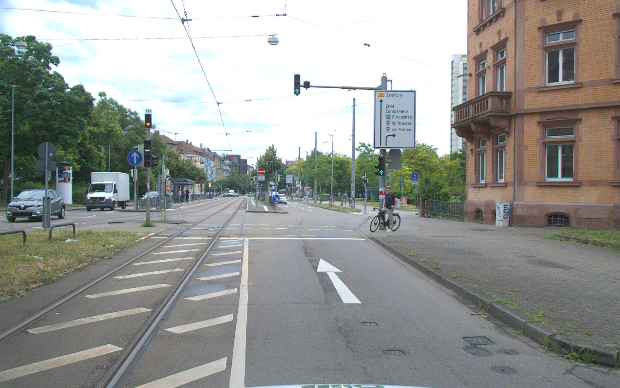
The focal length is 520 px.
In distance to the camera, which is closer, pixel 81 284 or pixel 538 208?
pixel 81 284

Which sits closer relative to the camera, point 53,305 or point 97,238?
point 53,305

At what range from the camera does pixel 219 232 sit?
62.8 feet

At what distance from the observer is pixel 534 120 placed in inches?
851

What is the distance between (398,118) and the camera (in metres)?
22.4

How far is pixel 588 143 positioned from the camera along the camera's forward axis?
20369 mm

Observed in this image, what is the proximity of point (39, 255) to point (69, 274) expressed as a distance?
1.82 metres

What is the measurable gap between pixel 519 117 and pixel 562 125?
67.2 inches

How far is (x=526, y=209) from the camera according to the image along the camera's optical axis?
21.7 metres

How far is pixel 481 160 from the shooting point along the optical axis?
2624 cm

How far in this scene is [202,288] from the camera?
809cm

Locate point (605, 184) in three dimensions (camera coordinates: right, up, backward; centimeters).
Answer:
(1114, 22, -1998)

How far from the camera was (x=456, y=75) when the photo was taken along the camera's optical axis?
26746 millimetres

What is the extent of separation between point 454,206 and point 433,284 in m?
21.1

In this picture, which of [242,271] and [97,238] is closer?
[242,271]

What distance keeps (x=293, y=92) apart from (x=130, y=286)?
1533 centimetres

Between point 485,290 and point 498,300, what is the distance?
50 centimetres

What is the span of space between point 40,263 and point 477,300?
7657 mm

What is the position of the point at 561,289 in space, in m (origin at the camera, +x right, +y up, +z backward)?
(3.54, -1.35, -7.49)

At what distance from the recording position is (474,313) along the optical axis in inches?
264

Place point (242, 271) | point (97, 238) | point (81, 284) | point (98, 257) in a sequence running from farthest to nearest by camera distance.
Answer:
point (97, 238), point (98, 257), point (242, 271), point (81, 284)

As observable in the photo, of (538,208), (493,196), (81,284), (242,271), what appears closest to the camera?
(81,284)

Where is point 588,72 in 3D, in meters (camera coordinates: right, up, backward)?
(10.69, 4.38, -20.36)
